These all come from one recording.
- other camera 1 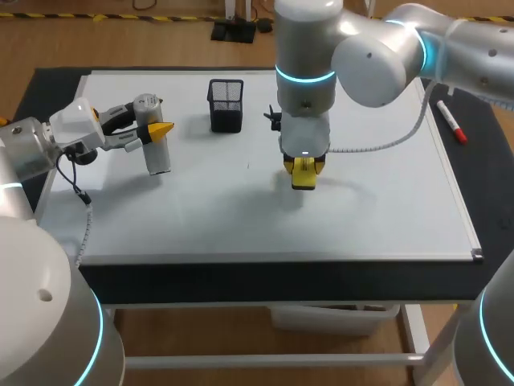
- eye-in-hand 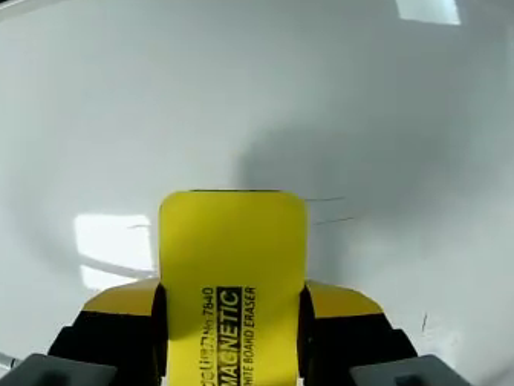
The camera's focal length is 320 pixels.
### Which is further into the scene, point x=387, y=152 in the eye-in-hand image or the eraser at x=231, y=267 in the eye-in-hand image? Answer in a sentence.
Of point x=387, y=152 in the eye-in-hand image and the eraser at x=231, y=267 in the eye-in-hand image, the one with the larger depth is point x=387, y=152 in the eye-in-hand image.

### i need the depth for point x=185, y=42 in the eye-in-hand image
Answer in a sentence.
Point x=185, y=42 in the eye-in-hand image sits 6.3 inches from the camera.

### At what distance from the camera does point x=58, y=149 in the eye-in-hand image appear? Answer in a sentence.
The z-distance from the camera to point x=58, y=149 in the eye-in-hand image is 6.6 inches.

